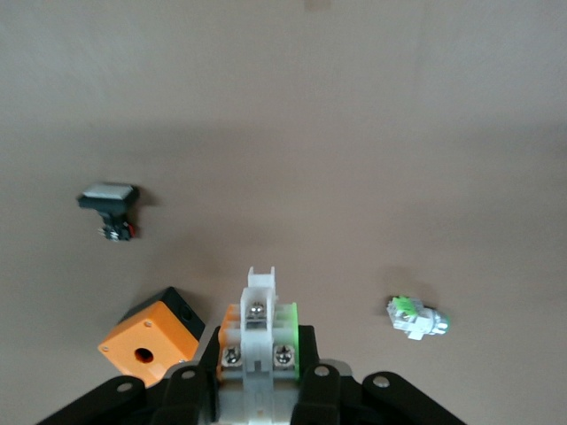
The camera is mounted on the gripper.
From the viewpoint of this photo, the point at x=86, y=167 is 0.362m away.
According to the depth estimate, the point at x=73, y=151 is 0.357m from the camera.
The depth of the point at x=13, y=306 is 0.435m.
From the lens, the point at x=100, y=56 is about 0.321m away.
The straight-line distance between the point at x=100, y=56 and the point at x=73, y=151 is 0.102m.
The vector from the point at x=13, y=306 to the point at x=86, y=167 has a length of 0.227m.
